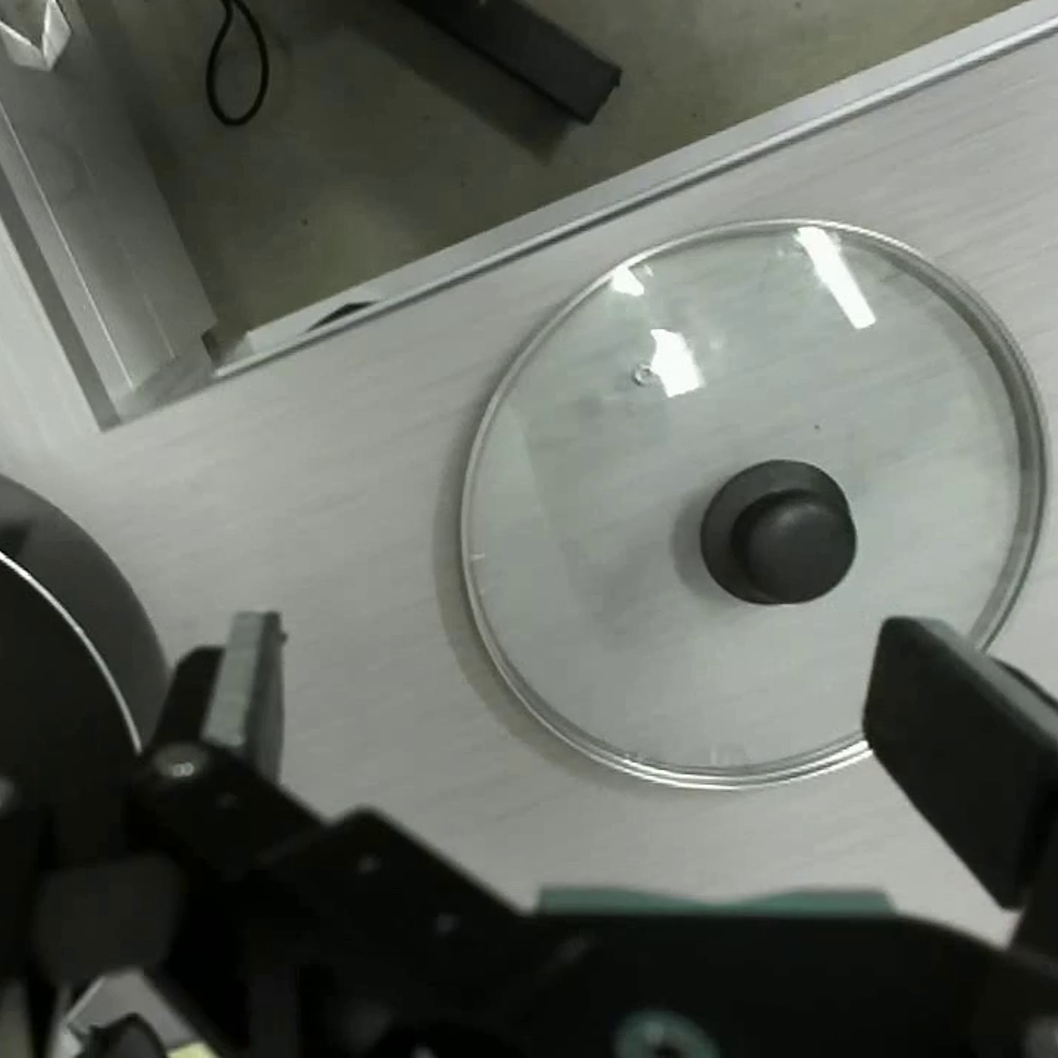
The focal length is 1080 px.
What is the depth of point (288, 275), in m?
1.422
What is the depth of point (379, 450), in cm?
47.2
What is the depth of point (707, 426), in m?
0.465
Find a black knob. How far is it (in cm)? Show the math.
Location: (775, 526)
Edge pixels: (700, 536), (854, 527)
Apparent size = √((854 - 700)² + (536 - 527)²) = 154 px
Physical size ≈ 6.0 cm
Depth = focal length · physical size / apparent size = 1080 · 6.0 / 154 = 42.1 cm
